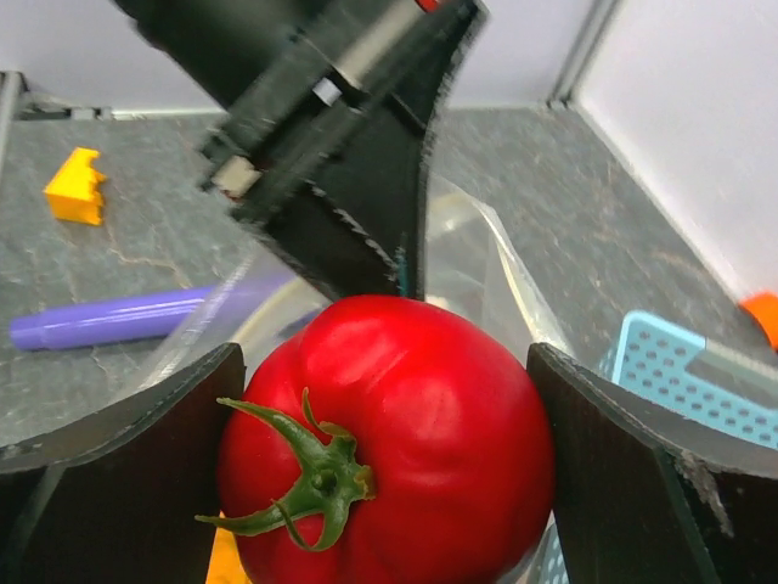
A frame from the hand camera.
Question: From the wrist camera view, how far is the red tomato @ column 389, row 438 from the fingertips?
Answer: It measures 5.1 centimeters.

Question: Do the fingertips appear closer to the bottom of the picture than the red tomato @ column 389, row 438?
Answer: No.

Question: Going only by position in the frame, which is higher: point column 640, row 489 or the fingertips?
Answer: The fingertips are higher in the frame.

